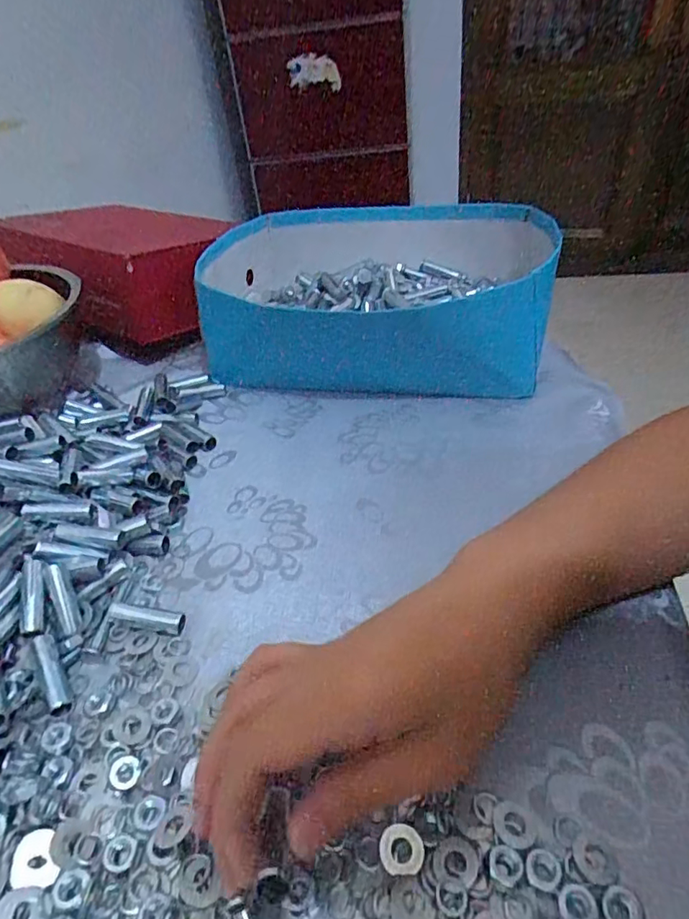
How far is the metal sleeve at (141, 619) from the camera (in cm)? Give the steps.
Opposite edges: (107, 611), (184, 625)
True size ~ 4.2 cm
Size in pixels = sqrt((184 - 107)**2 + (625 - 611)**2) = 78 px
Focal length ~ 550 px
Depth = focal length * true size / size in pixels = 550 * 4.2 / 78 = 29.6 cm
